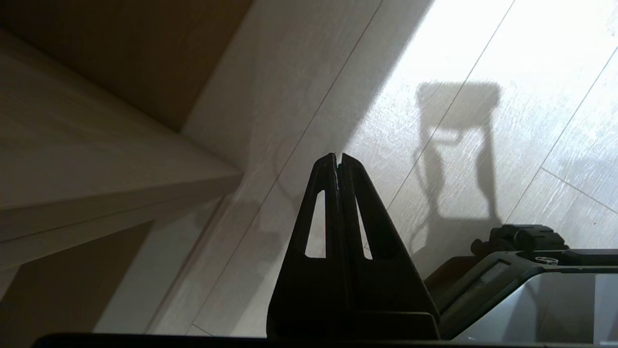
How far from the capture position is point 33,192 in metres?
0.150

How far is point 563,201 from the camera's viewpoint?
561 millimetres

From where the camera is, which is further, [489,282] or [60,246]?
[489,282]

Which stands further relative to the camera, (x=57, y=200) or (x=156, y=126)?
(x=156, y=126)

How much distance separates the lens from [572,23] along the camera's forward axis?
0.541 m

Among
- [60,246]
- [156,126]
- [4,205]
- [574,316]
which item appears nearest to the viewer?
[4,205]

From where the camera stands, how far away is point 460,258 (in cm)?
57.0

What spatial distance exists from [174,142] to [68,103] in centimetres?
14.2

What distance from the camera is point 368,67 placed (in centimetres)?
55.0

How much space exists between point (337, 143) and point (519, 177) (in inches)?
13.13

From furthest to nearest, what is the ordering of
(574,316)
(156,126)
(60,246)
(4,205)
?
(156,126), (574,316), (60,246), (4,205)

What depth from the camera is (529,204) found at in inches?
22.16

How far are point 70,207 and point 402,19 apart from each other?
0.559 metres

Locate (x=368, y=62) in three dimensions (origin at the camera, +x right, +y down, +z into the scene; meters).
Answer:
(0.102, -0.201, 0.550)

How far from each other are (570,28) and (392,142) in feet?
1.201

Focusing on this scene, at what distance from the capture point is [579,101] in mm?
550

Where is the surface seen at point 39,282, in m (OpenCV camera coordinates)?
(-0.454, 0.177, 0.517)

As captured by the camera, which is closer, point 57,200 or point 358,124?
point 57,200

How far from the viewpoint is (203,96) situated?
558mm

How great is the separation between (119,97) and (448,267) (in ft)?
2.197

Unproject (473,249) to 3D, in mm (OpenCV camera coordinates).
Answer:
(298, 132, 569)

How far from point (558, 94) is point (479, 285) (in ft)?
1.344

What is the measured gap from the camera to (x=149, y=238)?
1.645 ft
